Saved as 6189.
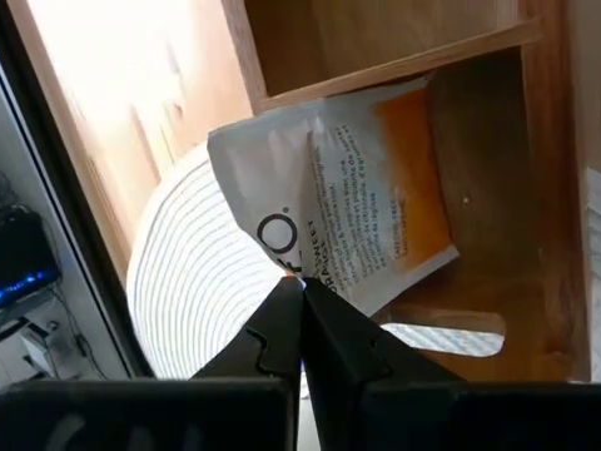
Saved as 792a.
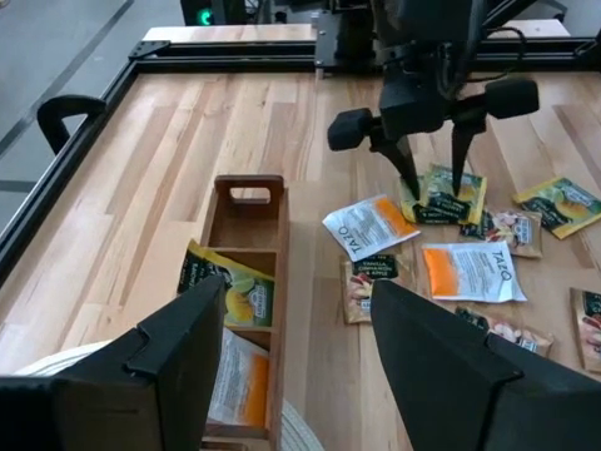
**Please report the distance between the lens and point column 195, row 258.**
Point column 195, row 258 sits about 34 cm away.

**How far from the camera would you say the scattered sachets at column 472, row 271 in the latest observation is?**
The depth is 39 cm.

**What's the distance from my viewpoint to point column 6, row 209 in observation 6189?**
230 cm.

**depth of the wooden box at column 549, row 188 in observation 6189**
Estimated at 9 cm.

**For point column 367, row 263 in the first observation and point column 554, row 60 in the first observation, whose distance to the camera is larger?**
Point column 367, row 263 in the first observation is farther.

